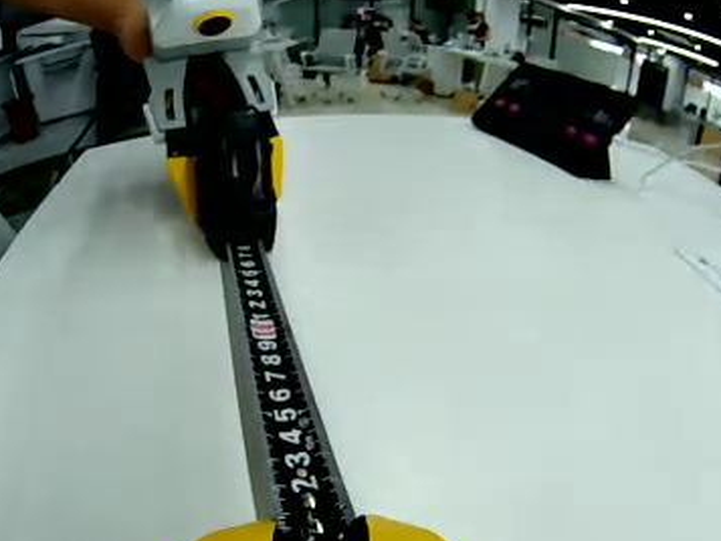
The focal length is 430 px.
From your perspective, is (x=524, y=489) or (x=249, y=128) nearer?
(x=524, y=489)

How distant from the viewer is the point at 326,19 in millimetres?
4979

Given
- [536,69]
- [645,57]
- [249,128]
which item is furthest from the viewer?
[645,57]

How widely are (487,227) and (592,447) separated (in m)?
0.21

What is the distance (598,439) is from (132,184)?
0.45 meters

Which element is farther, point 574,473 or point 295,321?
point 295,321

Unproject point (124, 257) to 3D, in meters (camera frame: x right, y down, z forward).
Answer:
(-0.165, -0.012, 0.268)

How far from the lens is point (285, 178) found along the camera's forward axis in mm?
402

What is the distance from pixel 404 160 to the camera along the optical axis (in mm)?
472

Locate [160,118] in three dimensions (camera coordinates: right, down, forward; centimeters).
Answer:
(-14.6, -11.8, 28.2)

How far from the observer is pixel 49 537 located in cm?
10.0

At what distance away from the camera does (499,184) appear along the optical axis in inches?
16.70

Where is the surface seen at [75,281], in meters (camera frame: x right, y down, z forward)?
(-0.188, 0.004, 0.239)

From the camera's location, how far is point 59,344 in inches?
7.42

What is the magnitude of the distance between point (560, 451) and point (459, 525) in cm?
5.9

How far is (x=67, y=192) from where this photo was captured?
0.38 meters

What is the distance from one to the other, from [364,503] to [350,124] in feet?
1.89

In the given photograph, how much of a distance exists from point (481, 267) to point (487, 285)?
2.1cm

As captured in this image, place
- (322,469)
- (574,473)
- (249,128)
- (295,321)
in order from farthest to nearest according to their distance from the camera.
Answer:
(249,128) > (295,321) > (574,473) > (322,469)

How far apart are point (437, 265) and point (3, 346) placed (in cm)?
27.7

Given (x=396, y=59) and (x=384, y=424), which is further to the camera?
(x=396, y=59)

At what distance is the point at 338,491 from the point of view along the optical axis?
4.47 inches

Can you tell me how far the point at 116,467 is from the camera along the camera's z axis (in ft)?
0.44
